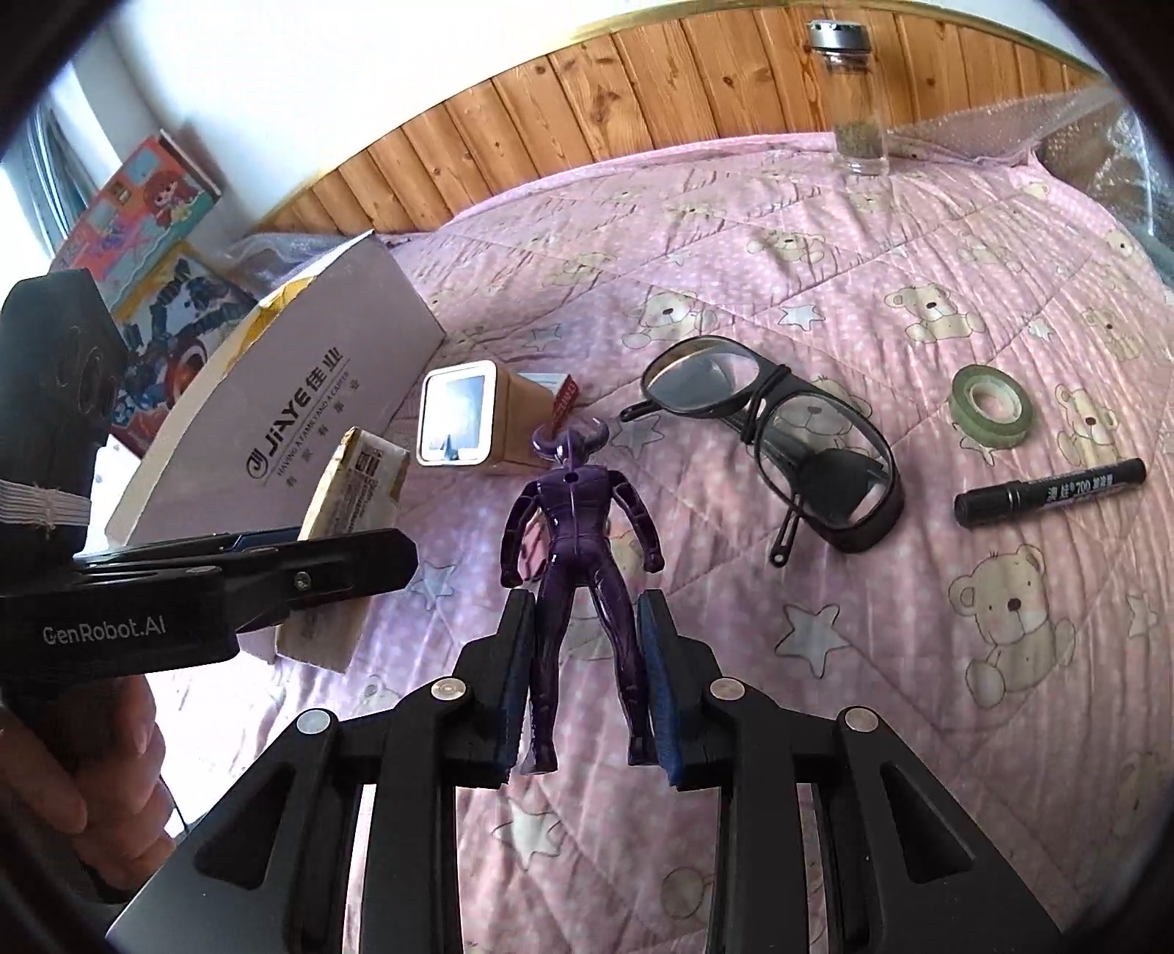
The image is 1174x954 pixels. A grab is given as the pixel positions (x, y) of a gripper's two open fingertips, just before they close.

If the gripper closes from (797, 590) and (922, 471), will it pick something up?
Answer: No

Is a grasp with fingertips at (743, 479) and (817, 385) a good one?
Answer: Yes

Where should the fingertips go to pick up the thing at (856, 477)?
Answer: [[716, 485], [811, 368]]

